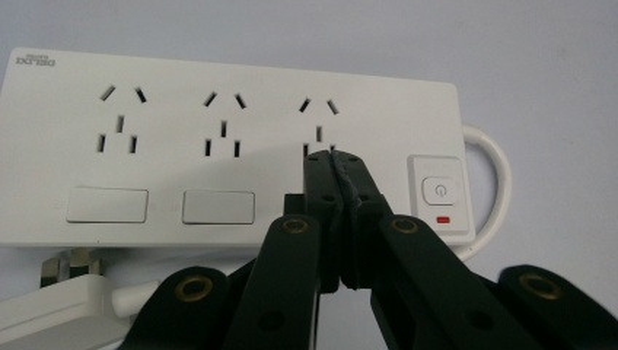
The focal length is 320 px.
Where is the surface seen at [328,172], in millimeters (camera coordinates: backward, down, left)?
(-95, -1, -6)

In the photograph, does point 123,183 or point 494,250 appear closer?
point 123,183

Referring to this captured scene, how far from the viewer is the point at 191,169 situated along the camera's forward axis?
0.14 m

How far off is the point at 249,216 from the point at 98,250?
0.07 metres

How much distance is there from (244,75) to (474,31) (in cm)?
16.0

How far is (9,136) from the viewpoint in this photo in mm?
127

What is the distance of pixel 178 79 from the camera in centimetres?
14.5

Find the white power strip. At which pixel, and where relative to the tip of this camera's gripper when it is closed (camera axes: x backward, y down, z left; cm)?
[220,146], offset (-2.9, -1.5, 4.9)

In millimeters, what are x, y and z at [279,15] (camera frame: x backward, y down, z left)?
(-187, -95, 18)

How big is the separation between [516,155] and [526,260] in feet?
0.20

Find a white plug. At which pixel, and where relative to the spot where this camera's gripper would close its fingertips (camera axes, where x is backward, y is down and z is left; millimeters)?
(59, 302), offset (2, 42, 97)

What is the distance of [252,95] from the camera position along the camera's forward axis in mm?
149

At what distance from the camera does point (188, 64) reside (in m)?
0.15

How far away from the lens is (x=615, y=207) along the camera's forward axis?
0.642ft

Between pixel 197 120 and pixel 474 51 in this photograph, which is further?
pixel 474 51

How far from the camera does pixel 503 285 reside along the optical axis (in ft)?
0.20

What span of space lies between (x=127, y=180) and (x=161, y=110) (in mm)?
34

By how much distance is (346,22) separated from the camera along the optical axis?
0.19 m

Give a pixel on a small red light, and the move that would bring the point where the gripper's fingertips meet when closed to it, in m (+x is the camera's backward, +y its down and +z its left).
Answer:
(440, 219), offset (-0.036, 0.019, -0.052)
